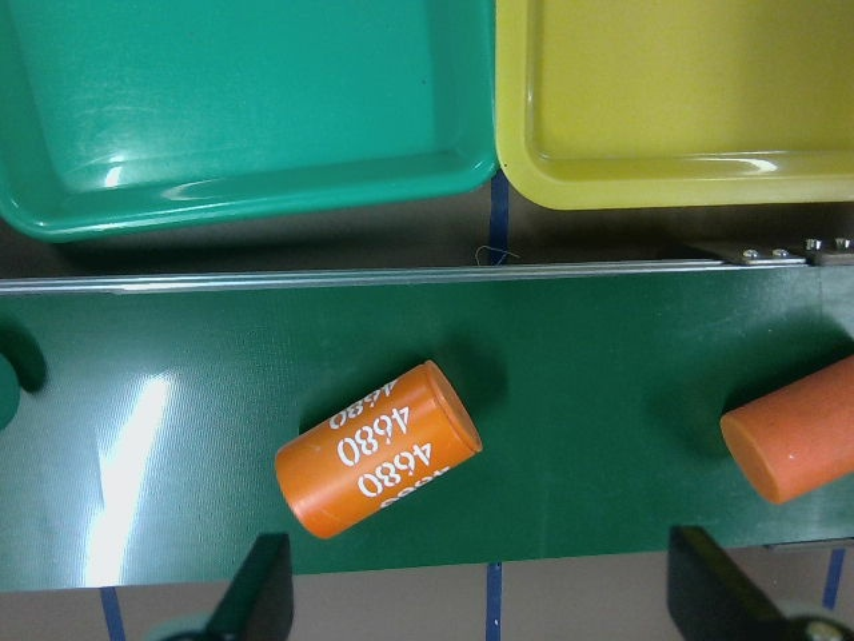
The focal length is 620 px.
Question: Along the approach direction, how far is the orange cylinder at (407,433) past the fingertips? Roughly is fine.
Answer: 91 mm

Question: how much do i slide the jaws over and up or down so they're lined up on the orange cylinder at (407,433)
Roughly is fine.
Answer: left: 21 mm, up: 5 mm

